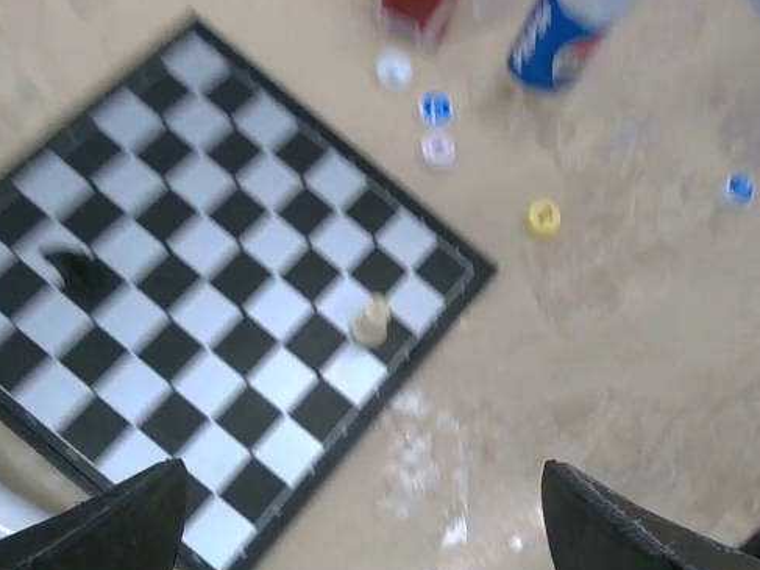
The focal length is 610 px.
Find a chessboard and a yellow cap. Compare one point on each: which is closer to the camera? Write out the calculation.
Chessboard: pixel (147, 295), depth ≈ 42.4 cm
Yellow cap: pixel (543, 211), depth ≈ 50.9 cm
Depths: 42.4 < 50.9
Closer: chessboard
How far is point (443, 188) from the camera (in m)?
0.51
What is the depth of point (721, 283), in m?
0.54
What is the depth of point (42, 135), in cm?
43.6
